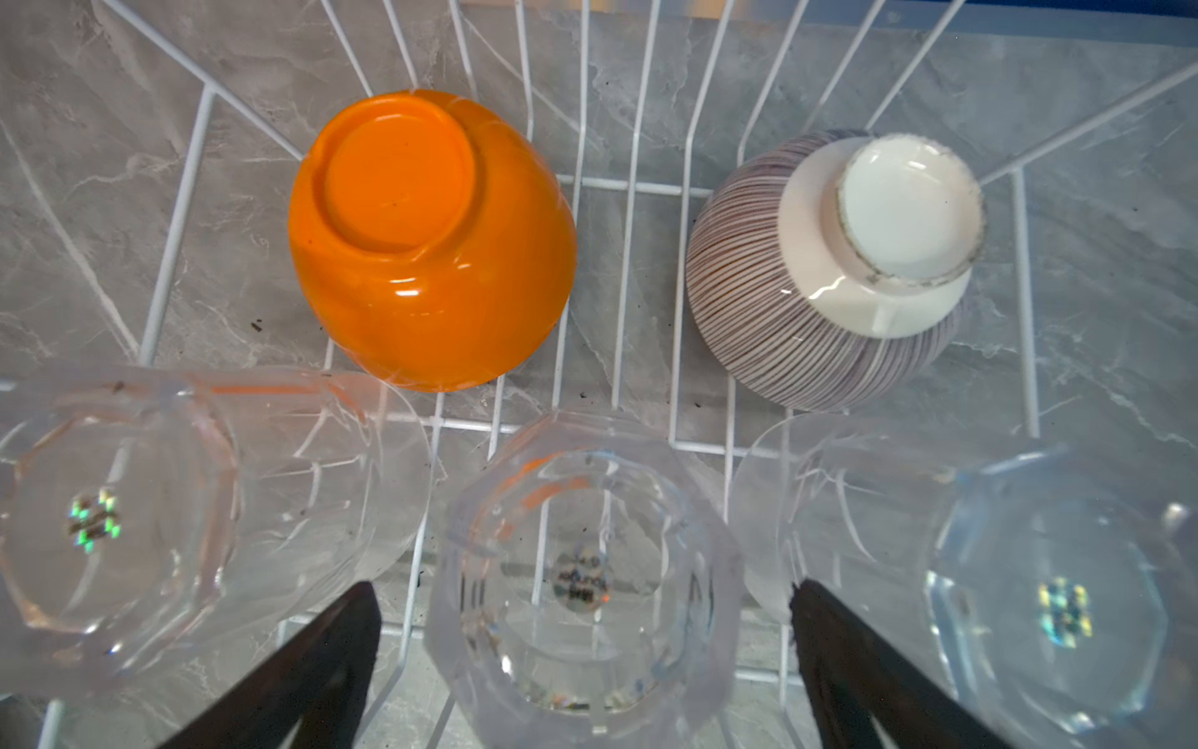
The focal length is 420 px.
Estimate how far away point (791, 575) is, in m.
0.186
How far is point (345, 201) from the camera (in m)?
0.135
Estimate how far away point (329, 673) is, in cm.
7.7
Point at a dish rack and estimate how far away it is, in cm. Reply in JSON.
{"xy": [784, 677], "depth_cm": 18.9}
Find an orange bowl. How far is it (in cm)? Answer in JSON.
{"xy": [430, 225], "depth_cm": 13.6}
